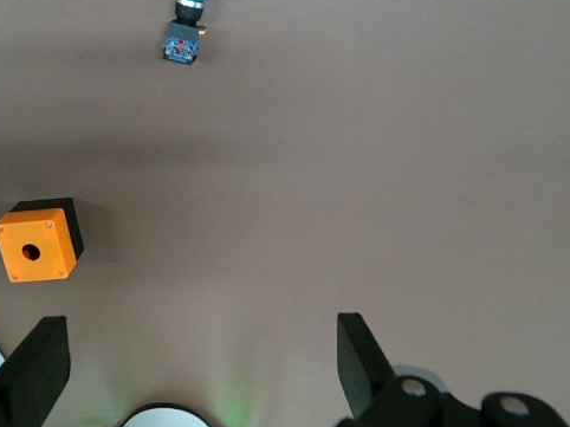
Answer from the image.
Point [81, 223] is 0 cm above the table.
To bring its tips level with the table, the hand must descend 39 cm.
